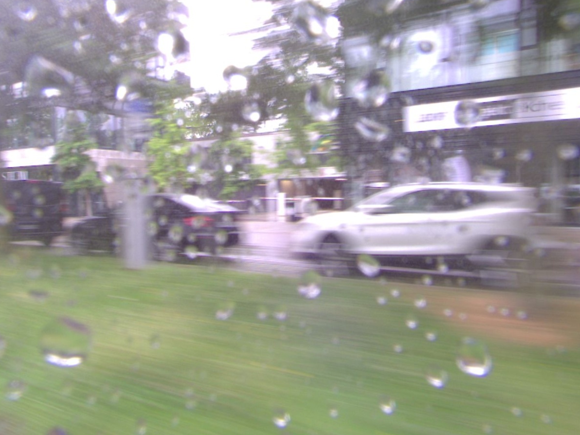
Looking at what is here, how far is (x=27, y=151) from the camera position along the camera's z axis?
3180 centimetres

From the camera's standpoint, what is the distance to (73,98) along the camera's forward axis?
9.44 metres

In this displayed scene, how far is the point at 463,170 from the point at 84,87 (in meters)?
13.2

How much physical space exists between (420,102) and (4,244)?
14.9 meters

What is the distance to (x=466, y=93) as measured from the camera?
17761 millimetres

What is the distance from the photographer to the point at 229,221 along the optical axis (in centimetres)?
1052

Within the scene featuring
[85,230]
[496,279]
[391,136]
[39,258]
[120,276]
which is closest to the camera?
[496,279]

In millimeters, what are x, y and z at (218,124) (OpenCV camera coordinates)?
(-953, -1187, 6298)

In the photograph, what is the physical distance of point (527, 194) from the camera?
4.86 metres

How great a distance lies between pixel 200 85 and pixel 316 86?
1597mm

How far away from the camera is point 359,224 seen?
8.12 meters

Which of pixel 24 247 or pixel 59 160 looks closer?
pixel 24 247

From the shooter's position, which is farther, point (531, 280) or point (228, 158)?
point (228, 158)

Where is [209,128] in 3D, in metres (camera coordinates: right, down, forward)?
(-1.09, -1.16, 6.40)

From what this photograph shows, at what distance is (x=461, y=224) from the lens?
7386mm

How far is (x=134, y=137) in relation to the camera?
28.8 ft

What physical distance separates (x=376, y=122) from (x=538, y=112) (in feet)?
59.2

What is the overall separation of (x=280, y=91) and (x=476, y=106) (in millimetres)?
12963

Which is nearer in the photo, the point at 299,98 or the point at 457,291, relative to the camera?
the point at 457,291

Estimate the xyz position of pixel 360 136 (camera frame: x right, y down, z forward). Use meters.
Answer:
(2.95, -3.25, 19.95)

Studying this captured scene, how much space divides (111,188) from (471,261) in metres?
31.1

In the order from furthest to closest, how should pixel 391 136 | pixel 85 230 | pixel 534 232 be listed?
1. pixel 391 136
2. pixel 85 230
3. pixel 534 232

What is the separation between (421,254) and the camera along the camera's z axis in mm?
7654
